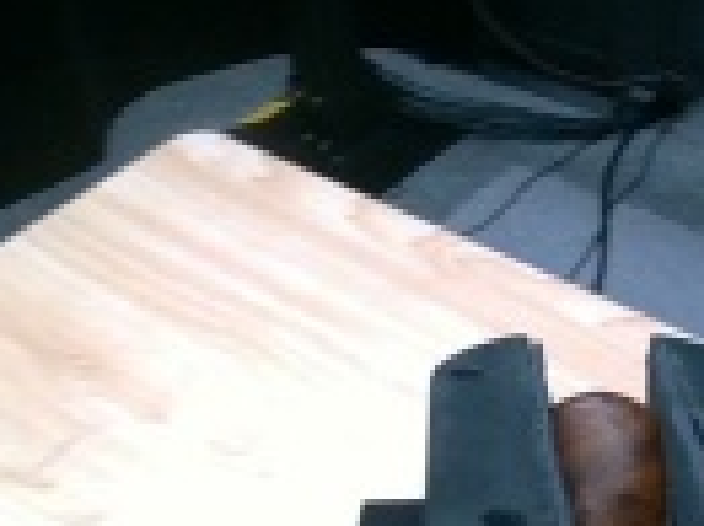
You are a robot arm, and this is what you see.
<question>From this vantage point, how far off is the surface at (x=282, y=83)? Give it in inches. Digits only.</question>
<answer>75.6</answer>
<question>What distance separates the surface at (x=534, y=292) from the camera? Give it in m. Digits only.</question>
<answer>0.591</answer>
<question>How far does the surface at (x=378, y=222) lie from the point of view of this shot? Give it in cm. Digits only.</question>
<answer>65.3</answer>
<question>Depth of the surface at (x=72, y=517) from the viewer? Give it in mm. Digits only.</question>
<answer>514</answer>
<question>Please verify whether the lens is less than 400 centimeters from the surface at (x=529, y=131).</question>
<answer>yes</answer>
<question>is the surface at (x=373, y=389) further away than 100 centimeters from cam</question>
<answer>no</answer>
